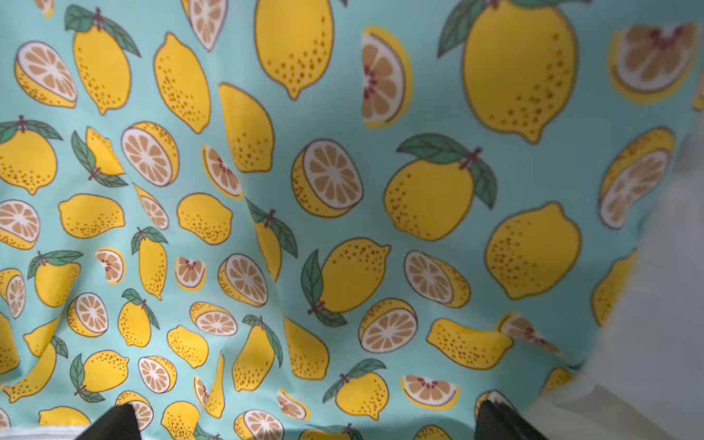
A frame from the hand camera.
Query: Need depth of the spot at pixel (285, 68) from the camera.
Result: Approx. 86 mm
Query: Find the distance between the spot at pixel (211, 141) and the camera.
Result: Approx. 102 mm
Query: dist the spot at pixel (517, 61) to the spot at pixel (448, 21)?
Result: Approx. 17 mm
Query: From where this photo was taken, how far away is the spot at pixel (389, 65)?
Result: Approx. 85 mm
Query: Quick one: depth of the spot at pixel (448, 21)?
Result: Approx. 81 mm
